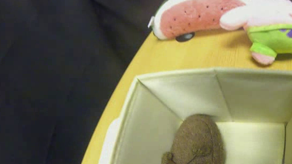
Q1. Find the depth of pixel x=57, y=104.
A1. 28.4 inches

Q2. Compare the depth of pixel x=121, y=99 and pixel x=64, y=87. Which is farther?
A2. pixel x=64, y=87

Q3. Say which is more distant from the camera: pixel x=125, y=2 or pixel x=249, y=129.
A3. pixel x=125, y=2

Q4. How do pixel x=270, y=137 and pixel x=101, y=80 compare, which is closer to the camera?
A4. pixel x=270, y=137

